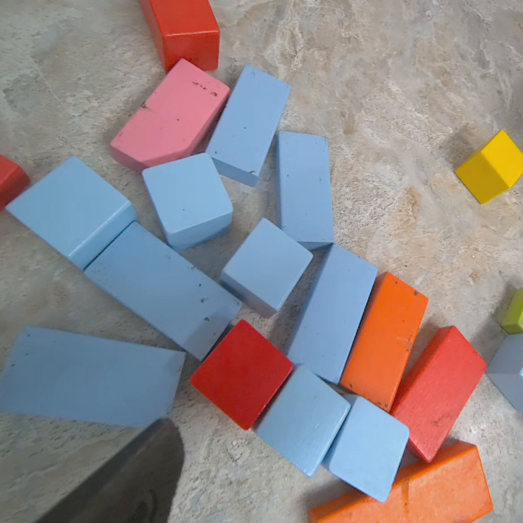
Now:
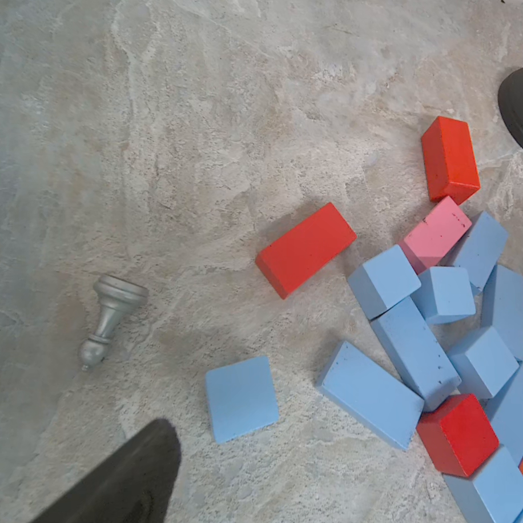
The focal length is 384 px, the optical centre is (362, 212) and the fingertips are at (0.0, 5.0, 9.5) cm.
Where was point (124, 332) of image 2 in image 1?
out of view
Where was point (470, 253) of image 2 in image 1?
[231, 129]
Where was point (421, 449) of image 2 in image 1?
[210, 408]
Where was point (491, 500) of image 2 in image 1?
[289, 442]
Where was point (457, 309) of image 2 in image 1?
[198, 216]
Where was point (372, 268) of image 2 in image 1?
[23, 208]
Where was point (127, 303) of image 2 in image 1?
out of view
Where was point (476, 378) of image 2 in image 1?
[252, 297]
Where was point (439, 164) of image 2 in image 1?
[151, 14]
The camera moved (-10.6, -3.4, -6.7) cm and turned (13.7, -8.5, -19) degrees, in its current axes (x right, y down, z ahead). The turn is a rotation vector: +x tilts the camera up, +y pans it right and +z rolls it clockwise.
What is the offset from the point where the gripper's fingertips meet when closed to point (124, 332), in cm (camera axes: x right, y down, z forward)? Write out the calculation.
Same point in image 1: out of view, so can't triangulate
Estimated depth ≈ 19.2 cm
Right of the camera ≈ -11.9 cm
Down from the camera ≈ 5.6 cm
From the fingertips = (right, down, depth) - fingertips = (-11.9, 5.6, 19.2) - (0.0, 5.0, 9.5) = (-11.9, 0.6, 9.7) cm
Between the fingers? no
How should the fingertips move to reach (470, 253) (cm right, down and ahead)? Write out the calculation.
Same point in image 1: (231, 129)
Lens distortion: small
Without the rotation = (231, 129) rotated by (-13.7, 8.5, 19) degrees = (311, 195)
Shift in x = 311 - 470 = -159 px
Pixels from centre = 311 - 362 = -51 px
Depth = (focal length × move right - pixels from centre × move ahead) / shift = (384 × (-10.6) - (-51) × (-6.7)) / (-159) = (-4070.4 - 341.7) / (-159) = -4412.1 / (-159) = 27.7 cm
Right of the camera ≈ 7.8 cm
Down from the camera ≈ 2.8 cm
From the fingertips = (right, down, depth) - fingertips = (7.8, 2.8, 27.7) - (0.0, 5.0, 9.5) = (7.8, -2.2, 18.2) cm
Between the fingers? no
